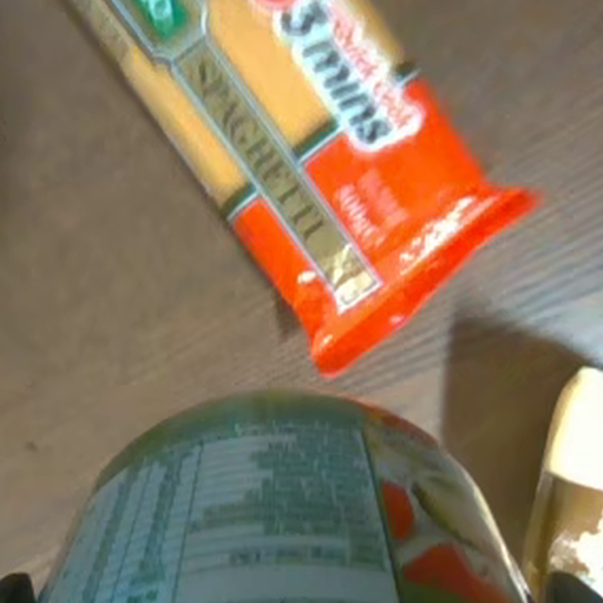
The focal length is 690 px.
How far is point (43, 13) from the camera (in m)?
0.255
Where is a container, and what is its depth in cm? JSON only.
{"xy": [286, 595], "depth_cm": 6.4}
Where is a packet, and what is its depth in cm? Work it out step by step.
Pixel: (286, 96)
Endpoints: (197, 175), (394, 40)
Span in pixels = √((394 - 197)² + (175 - 40)²) = 239 px
True span ≈ 8.2 cm
Depth = focal length × true span / span in pixels = 690 × 8.2 / 239 = 23.7 cm
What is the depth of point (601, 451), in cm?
25.3
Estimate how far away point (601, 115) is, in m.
0.260
